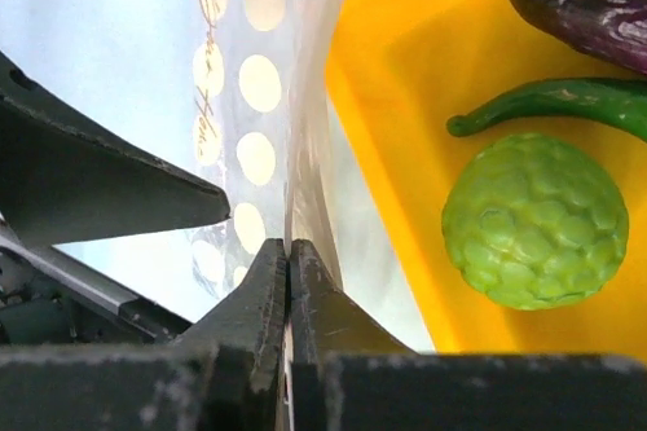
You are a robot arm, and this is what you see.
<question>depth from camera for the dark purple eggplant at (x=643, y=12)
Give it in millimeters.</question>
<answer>About 206 millimeters</answer>
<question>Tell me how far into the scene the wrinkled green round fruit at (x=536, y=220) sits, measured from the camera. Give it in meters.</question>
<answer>About 0.207 meters</answer>
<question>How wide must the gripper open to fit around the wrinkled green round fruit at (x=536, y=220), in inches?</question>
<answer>About 2.7 inches</answer>
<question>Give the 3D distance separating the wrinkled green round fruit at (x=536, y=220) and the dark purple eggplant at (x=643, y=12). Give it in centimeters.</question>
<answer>About 8.7 centimeters</answer>
